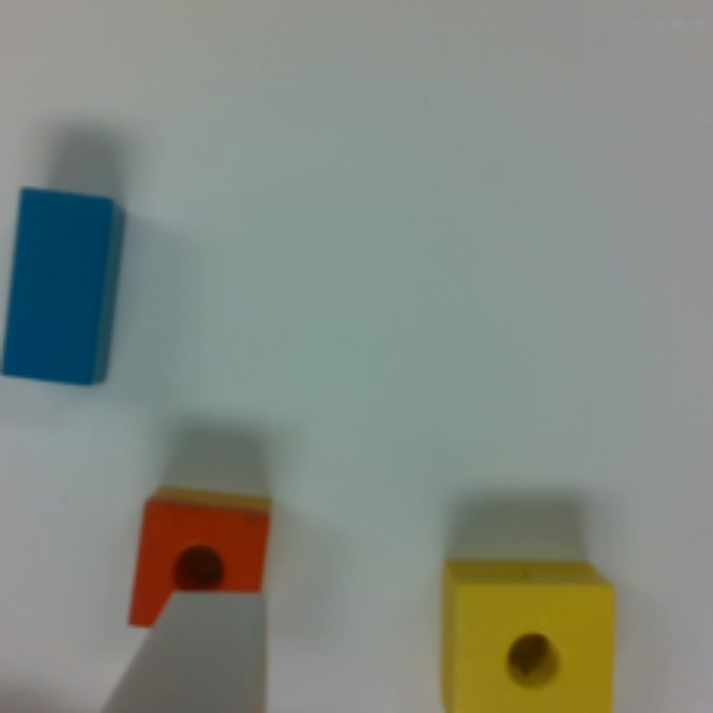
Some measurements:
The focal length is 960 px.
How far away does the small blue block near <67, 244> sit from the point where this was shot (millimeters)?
I'd say 306 millimeters.

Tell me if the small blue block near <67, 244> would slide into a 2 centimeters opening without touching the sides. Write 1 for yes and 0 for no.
0

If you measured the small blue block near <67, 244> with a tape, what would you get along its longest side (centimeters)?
About 6.0 centimeters, I think.

